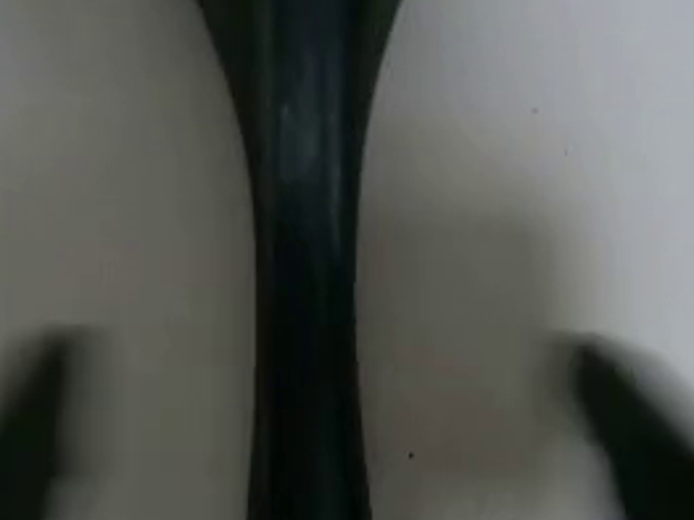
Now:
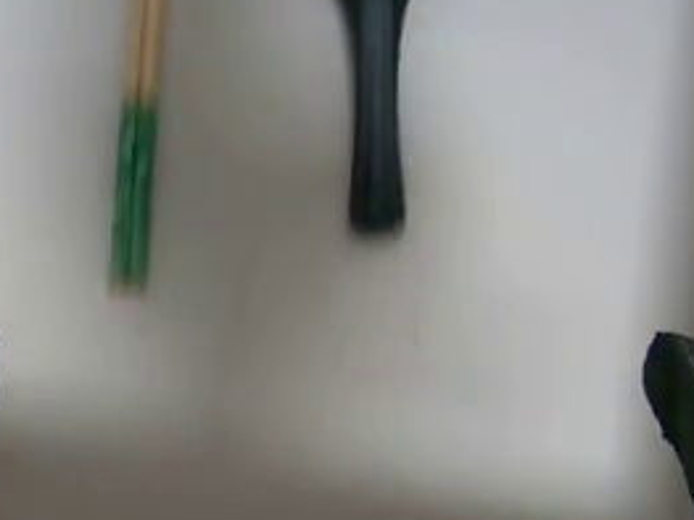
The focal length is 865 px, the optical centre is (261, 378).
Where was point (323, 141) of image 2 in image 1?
[188, 329]
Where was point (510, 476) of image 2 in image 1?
out of view
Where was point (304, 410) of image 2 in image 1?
out of view
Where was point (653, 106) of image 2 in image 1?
out of view
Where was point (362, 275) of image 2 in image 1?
out of view
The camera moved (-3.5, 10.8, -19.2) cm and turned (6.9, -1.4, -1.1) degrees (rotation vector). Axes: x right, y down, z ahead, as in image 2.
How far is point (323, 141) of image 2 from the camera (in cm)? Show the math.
Same point in image 1: (188, 329)
Lens distortion: small
With the camera's turn undone = (188, 329) rotated by (-6.9, 1.4, 1.1) degrees = (209, 432)
Disparity in y = 432 - 141 = 291 px
Pixels from centre = 432 - 378 = 54 px
Depth = (focal length * move down - pixels from centre * move ahead) / disparity = (865 * 10.8 - 54 * (-19.2)) / 291 = (9342 - (-1036.8)) / 291 = 10378.8 / 291 = 35.7 cm
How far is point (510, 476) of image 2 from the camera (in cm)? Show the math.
Same point in image 1: out of view, so can't triangulate
Depth ≈ 34.1 cm
